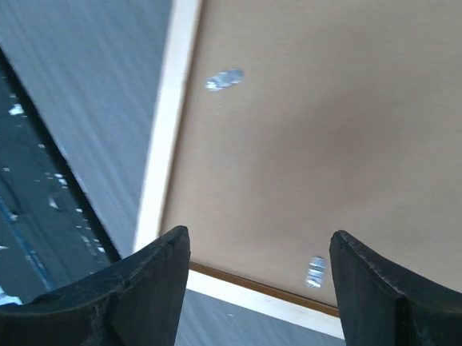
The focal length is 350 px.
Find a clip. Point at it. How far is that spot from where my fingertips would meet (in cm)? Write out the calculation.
Where the fingertips would meet: pixel (259, 238), depth ≈ 14.9 cm
Clip: pixel (316, 272), depth ≈ 23.4 cm
Forward = object depth − fingertip depth = 23.4 − 14.9 = 8.5 cm
Right of the fingertips ≈ 3.7 cm
Down from the fingertips ≈ 3.4 cm
Straight-line distance = √(forward² + right² + down²) = √(8.5² + 3.7² + 3.4²) = 9.9 cm
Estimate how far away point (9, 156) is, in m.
0.251
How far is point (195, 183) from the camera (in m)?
0.233
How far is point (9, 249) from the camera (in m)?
0.271
